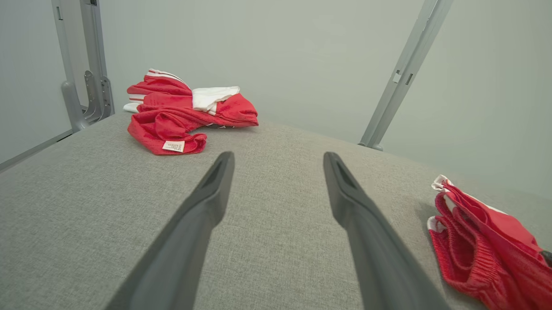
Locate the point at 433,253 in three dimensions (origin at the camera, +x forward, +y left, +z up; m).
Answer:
(0.251, -0.179, -0.112)

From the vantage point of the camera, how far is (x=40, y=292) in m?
0.145

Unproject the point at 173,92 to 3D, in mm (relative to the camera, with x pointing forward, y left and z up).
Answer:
(382, 179, 111)

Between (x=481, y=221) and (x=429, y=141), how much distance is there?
53.5 centimetres

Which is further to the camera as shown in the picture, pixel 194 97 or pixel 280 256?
pixel 194 97

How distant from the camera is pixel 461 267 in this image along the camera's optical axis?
0.216 meters

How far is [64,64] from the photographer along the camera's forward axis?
567 mm

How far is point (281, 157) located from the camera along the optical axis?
13.30 inches

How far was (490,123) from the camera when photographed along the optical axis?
2.089 feet

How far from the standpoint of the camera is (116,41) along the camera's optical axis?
0.620 metres

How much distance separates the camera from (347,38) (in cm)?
55.6

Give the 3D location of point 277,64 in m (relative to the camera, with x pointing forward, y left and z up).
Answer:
(0.603, -0.006, 0.251)

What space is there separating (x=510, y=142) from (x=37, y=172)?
107.9 cm

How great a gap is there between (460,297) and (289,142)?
0.282 metres

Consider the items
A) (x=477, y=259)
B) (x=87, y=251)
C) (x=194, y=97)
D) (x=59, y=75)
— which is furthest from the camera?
(x=59, y=75)

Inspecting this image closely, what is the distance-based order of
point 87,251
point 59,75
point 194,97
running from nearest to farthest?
point 87,251 → point 194,97 → point 59,75

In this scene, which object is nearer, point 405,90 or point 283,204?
point 283,204

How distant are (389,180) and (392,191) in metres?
0.033

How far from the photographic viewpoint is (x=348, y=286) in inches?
7.97

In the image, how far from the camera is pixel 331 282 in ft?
0.660

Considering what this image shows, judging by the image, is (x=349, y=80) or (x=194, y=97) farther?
(x=349, y=80)

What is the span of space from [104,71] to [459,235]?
94.1 centimetres

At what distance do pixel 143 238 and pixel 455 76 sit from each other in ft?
2.540
